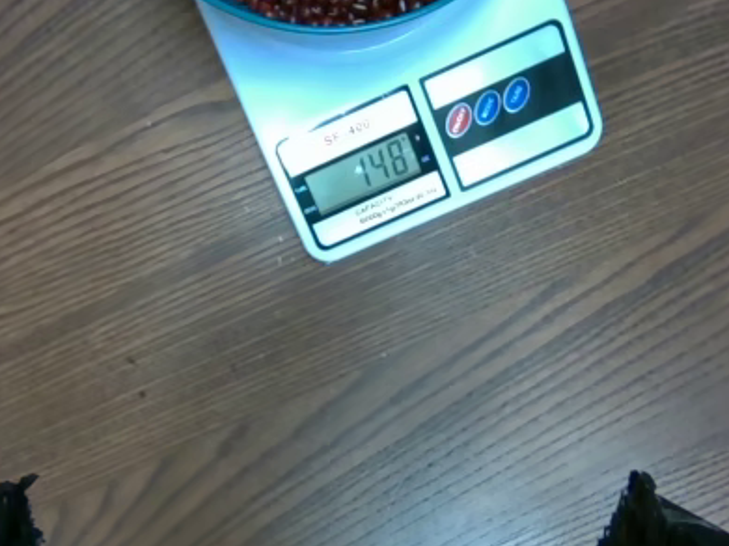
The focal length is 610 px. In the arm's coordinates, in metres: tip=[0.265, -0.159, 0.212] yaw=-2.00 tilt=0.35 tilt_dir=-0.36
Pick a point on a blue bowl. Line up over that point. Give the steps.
Blue bowl: pixel (228, 6)
Going straight down, the gripper lands at: (340, 326)
Error right in the image ~ -0.045 m
Error up in the image ~ 0.134 m
Image right, in the arm's axes = (cos(yaw), sin(yaw)) = (cos(-2.00), sin(-2.00)) = (-0.416, -0.909)
Image up, in the arm's axes = (-sin(yaw), cos(yaw)) = (0.909, -0.416)
Move = error right * image right + error up * image up = -0.045 * (-0.416, -0.909) + 0.134 * (0.909, -0.416) = (0.141, -0.015) m
Target = tip + move = (0.265, -0.159) + (0.141, -0.015) = (0.406, -0.174) m
Length of the move = sqrt(0.141**2 + (-0.015)**2) = 0.142 m
Lined up before the move (within 0.02 m)? 0.142 >= 0.02, so no
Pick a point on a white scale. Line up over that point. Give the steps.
White scale: pixel (424, 110)
Going straight down, the gripper lands at: (340, 326)
Error right in the image ~ 0.038 m
Error up in the image ~ 0.105 m
Image right, in the arm's axes = (cos(yaw), sin(yaw)) = (cos(-2.00), sin(-2.00)) = (-0.416, -0.909)
Image up, in the arm's axes = (-sin(yaw), cos(yaw)) = (0.909, -0.416)
Move = error right * image right + error up * image up = 0.038 * (-0.416, -0.909) + 0.105 * (0.909, -0.416) = (0.080, -0.078) m
Target = tip + move = (0.265, -0.159) + (0.080, -0.078) = (0.345, -0.237) m
Length of the move = sqrt(0.080**2 + (-0.078)**2) = 0.112 m
Lined up before the move (within 0.02 m)? 0.112 >= 0.02, so no
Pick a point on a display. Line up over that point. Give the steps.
Display: pixel (381, 164)
Going straight down, the gripper lands at: (340, 326)
Error right in the image ~ 0.018 m
Error up in the image ~ 0.081 m
Image right, in the arm's axes = (cos(yaw), sin(yaw)) = (cos(-2.00), sin(-2.00)) = (-0.416, -0.909)
Image up, in the arm's axes = (-sin(yaw), cos(yaw)) = (0.909, -0.416)
Move = error right * image right + error up * image up = 0.018 * (-0.416, -0.909) + 0.081 * (0.909, -0.416) = (0.066, -0.050) m
Target = tip + move = (0.265, -0.159) + (0.066, -0.050) = (0.331, -0.209) m
Length of the move = sqrt(0.066**2 + (-0.050)**2) = 0.083 m
Lined up before the move (within 0.02 m)? 0.083 >= 0.02, so no
